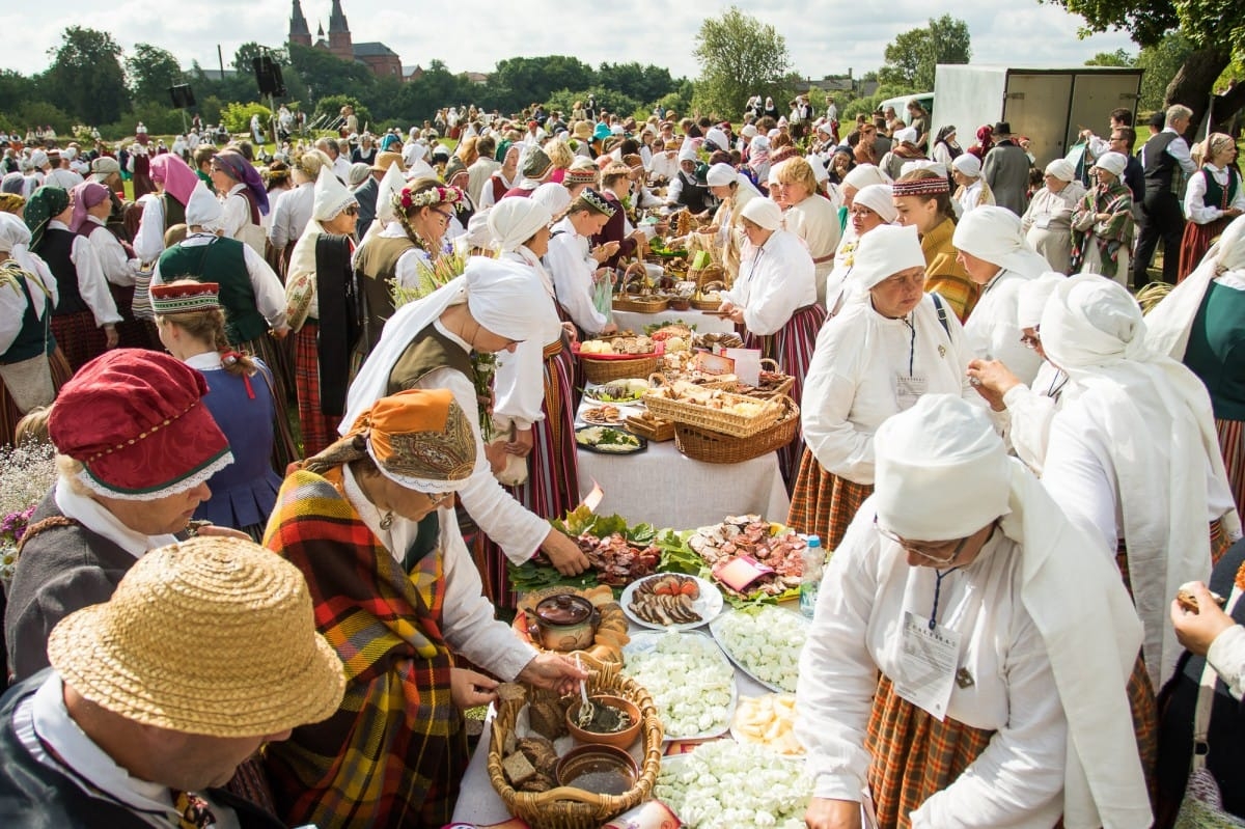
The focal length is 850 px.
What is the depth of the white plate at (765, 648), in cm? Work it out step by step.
Opposite edges: (709, 627), (809, 627)
Real span ≈ 31.0 cm
Span in the image = 809 - 709 = 100 px
Distance from the camera = focal length * real span / span in the image = 850 * 31.0 / 100 = 263.5 cm
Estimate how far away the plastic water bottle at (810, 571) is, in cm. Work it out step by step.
Opposite edges: (817, 535), (804, 616)
Real span ≈ 27.0 cm
Span in the image = sqrt((817 - 804)^2 + (616 - 535)^2) = 82 px
Distance from the camera = focal length * real span / span in the image = 850 * 27.0 / 82 = 279.9 cm
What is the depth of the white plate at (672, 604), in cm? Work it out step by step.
Opposite edges: (619, 601), (723, 601)
Real span ≈ 34.8 cm
Span in the image = 723 - 619 = 104 px
Distance from the camera = focal length * real span / span in the image = 850 * 34.8 / 104 = 284.4 cm
